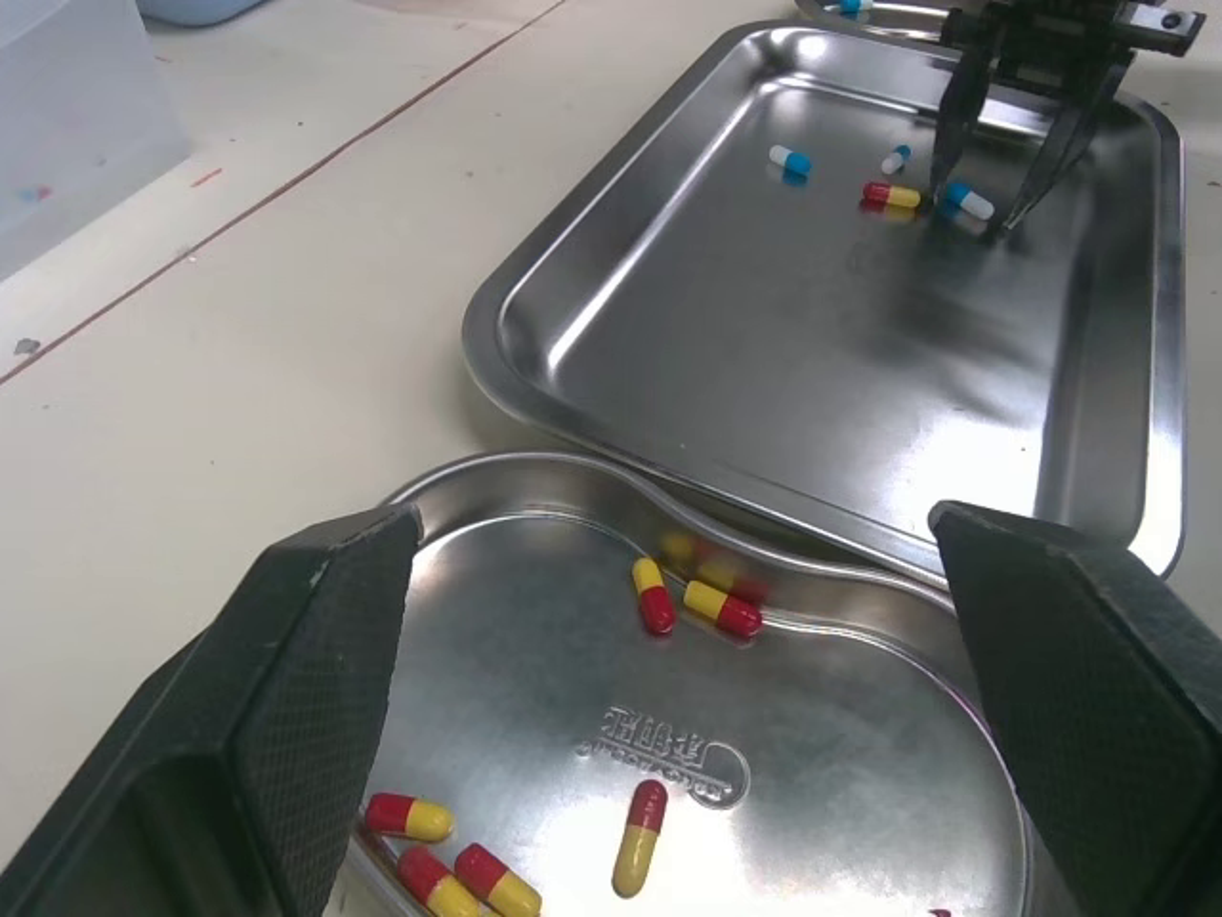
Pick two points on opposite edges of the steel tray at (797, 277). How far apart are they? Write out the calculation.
Physical size ≈ 20.6 cm
Edge pixels: (553, 213), (1182, 380)
Apparent size = √((1182 - 553)² + (380 - 213)²) = 651 px
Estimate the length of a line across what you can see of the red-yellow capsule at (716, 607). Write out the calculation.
Physical size ≈ 2.1 cm
Edge pixels: (686, 594), (761, 627)
Apparent size = √((761 - 686)² + (627 - 594)²) = 82 px
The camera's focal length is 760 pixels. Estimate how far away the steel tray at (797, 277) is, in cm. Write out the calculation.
Depth = focal length · physical size / apparent size = 760 · 20.6 / 651 = 24.0 cm
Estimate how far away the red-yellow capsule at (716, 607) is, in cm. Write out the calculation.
Depth = focal length · physical size / apparent size = 760 · 2.1 / 82 = 19.5 cm
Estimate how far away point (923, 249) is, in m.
0.298
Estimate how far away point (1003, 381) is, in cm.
25.2
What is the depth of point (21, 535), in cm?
20.3
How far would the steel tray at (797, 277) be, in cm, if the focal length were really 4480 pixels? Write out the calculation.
Depth = focal length · physical size / apparent size = 4480 · 20.6 / 651 = 141.8 cm
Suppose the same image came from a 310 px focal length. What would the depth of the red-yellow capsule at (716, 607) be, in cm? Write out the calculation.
Depth = focal length · physical size / apparent size = 310 · 2.1 / 82 = 7.9 cm
